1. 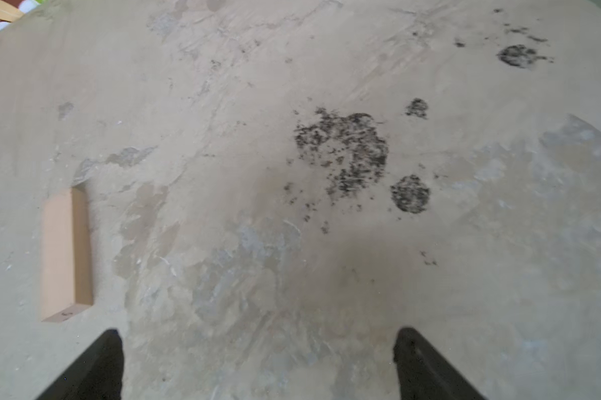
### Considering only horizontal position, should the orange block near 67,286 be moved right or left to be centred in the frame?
right

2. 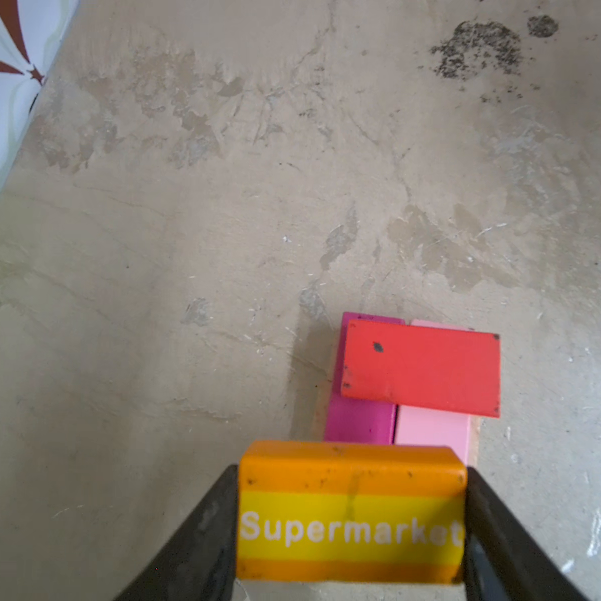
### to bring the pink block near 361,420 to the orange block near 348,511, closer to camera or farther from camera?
closer

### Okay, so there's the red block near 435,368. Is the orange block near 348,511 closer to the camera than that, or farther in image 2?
closer

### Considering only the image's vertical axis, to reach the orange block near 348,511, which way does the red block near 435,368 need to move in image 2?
down

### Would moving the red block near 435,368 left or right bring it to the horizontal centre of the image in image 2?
left

